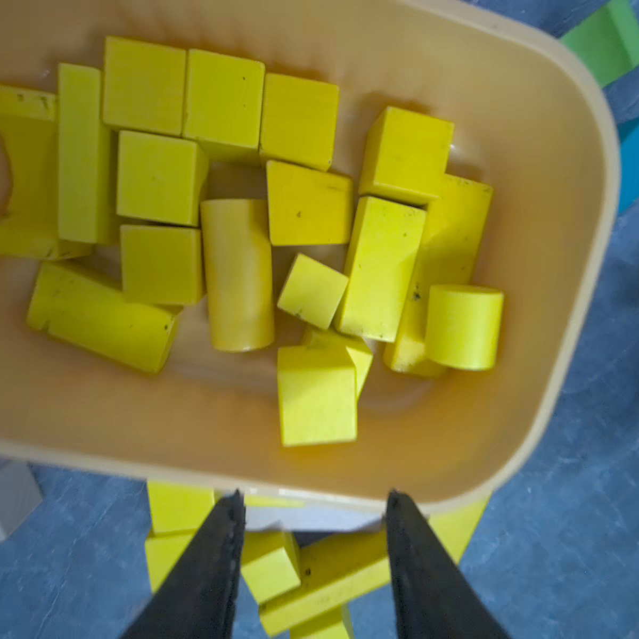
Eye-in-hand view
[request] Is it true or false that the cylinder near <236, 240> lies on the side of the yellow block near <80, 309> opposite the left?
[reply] True.
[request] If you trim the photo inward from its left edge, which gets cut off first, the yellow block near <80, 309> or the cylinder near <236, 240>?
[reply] The yellow block.
